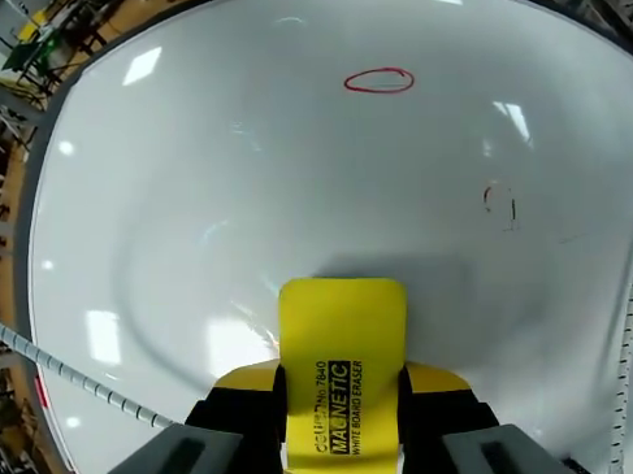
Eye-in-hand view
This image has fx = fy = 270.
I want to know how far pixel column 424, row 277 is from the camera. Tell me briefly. 120 mm.
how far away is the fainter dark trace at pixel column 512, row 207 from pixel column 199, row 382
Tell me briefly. They're about 198 mm apart.
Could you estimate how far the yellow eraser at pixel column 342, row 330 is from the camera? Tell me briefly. I'd say 91 mm.
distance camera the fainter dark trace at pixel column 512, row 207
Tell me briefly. 118 mm from the camera.
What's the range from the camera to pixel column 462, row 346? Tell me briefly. 112 mm or so.
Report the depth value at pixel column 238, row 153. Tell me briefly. About 147 mm.
